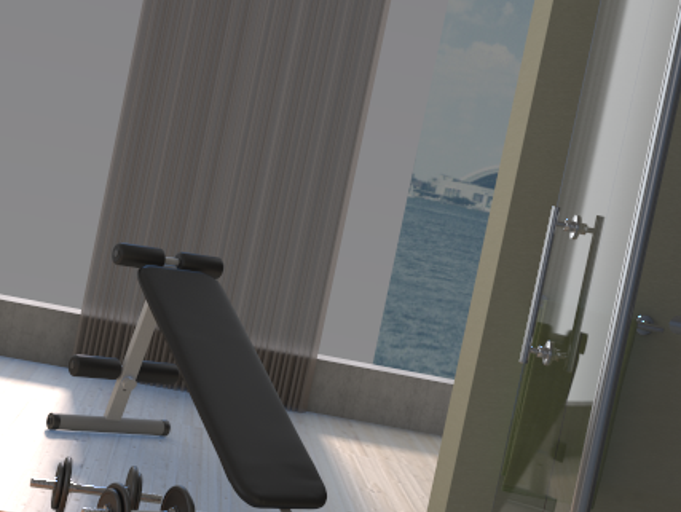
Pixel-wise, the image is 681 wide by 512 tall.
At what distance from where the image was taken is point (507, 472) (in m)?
2.74

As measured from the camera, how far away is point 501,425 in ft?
10.2

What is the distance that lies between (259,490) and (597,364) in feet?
7.58

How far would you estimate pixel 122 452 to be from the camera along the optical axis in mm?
5204

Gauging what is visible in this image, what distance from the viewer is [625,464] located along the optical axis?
2271 millimetres

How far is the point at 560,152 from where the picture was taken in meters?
3.08

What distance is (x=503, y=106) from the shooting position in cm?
3708

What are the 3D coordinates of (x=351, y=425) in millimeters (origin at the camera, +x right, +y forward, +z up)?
(55, 6749, -806)

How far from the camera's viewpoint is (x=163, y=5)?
661cm

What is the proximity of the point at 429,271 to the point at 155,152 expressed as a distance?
1232 inches

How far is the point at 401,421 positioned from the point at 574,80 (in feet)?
13.2

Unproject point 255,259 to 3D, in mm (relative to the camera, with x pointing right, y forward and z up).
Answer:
(-396, 6726, -15)

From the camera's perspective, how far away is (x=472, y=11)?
3753cm

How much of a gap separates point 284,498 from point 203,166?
255cm

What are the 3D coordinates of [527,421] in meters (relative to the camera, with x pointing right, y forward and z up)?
(0.36, 2.67, -0.32)

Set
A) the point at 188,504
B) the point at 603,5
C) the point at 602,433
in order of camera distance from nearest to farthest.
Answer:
the point at 602,433 < the point at 603,5 < the point at 188,504

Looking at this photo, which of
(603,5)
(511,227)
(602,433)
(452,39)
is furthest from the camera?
(452,39)

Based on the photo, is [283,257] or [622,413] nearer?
[622,413]

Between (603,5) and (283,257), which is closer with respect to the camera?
(603,5)

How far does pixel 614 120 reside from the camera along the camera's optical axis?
248cm

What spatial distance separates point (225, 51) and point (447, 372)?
31255mm

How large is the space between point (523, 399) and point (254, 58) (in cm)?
422

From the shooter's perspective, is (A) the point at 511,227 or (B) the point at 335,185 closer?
(A) the point at 511,227
